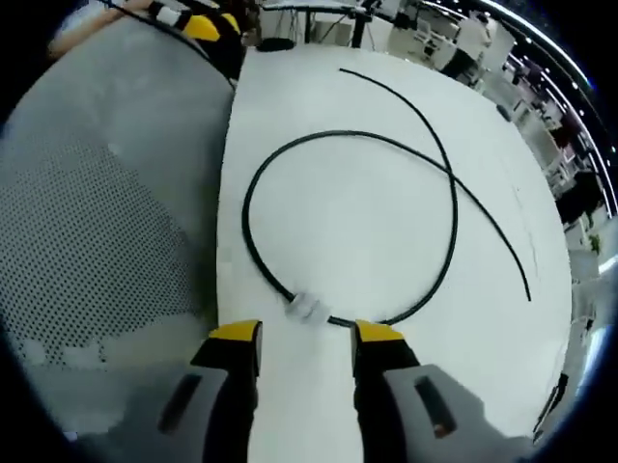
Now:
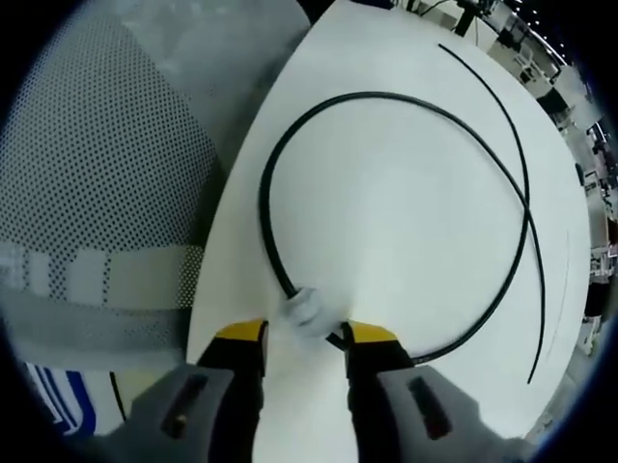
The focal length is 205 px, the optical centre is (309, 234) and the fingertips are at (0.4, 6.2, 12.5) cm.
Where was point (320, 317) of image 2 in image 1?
[313, 308]
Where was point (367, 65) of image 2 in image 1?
[290, 113]
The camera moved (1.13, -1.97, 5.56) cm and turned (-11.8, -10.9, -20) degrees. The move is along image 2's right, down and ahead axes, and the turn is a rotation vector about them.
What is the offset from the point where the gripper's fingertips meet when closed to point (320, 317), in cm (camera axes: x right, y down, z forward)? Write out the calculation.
Same point in image 1: (313, 308)
Lens distortion: small
Corrected for the turn = (313, 308) rotated by (11.8, 10.9, 20) degrees = (333, 268)
Disparity in y = 268 - 317 = -49 px
Pixels from centre = 268 - 234 = 34 px
Depth = (focal length * move down - pixels from centre * move ahead) / disparity = (205 * (-1.97) - 34 * 5.56) / (-49) = (-403.85 - 189.04) / (-49) = -592.89 / (-49) = 12.1 cm
Right of the camera ≈ 0.7 cm
Down from the camera ≈ 5.3 cm
From the fingertips = (right, down, depth) - fingertips = (0.7, 5.3, 12.1) - (0.4, 6.2, 12.5) = (0.3, -0.9, -0.4) cm
Would closing now pinch that exact spot? yes
